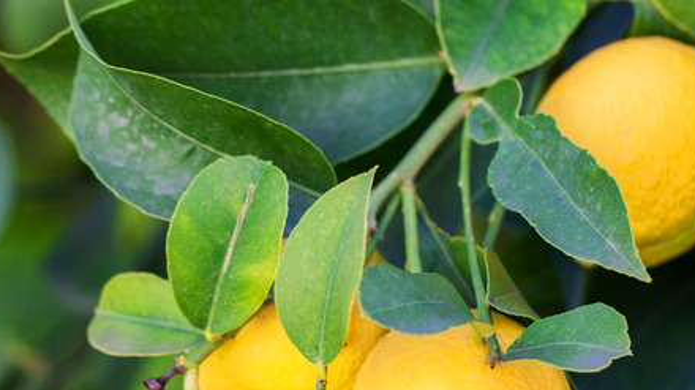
I want to know how far the stem at <420, 150> is from the camera.
1) 53.1 cm 2) 445.3 cm 3) 219.2 cm 4) 107.9 cm
-> 1
If you measured straight from the lemon stem at <411, 228> to the small green leaf at <555, 183> with a ruler, what would you get?
1) 4.5 cm 2) 2.6 cm
-> 1
Give me the direct distance from the stem at <420, 150> to the surface at <428, 354>.
1) 1.9 cm 2) 0.9 cm 3) 8.2 cm 4) 4.0 cm
-> 3
What's the range from the camera to the lemon stem at <411, 228>?
1) 50.5 cm 2) 29.1 cm 3) 87.6 cm 4) 16.8 cm
-> 1
Camera-to-small green leaf at <555, 183> range?
1) 49.5 cm 2) 24.6 cm
-> 1
